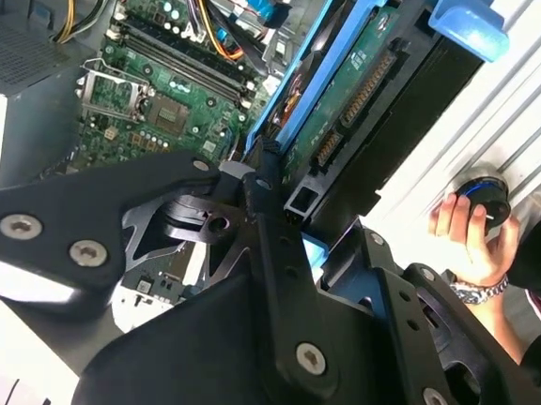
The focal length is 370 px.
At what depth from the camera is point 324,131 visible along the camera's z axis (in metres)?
0.116

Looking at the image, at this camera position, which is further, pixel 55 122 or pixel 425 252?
pixel 425 252

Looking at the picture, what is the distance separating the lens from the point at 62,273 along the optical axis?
0.062m

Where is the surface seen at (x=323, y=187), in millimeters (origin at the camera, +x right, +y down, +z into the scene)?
(17, -5, 120)

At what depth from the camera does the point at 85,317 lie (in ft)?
0.216

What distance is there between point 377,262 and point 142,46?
36.0 centimetres

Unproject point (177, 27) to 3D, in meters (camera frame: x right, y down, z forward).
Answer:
(-0.092, -0.175, 0.369)

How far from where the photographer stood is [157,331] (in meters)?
0.064

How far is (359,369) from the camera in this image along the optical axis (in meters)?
0.074

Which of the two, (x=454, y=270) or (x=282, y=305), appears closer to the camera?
(x=282, y=305)

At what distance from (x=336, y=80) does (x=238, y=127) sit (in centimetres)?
31.4

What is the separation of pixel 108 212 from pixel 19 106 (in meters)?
0.291

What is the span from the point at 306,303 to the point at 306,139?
0.068 meters

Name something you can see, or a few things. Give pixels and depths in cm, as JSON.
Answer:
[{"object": "round button", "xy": [483, 200], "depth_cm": 43.2}]

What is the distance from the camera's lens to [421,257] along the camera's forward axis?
0.548 metres

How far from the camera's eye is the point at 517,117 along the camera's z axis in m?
0.421

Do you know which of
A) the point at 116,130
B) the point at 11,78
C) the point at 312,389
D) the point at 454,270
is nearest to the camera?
the point at 312,389

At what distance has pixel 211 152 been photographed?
0.452m
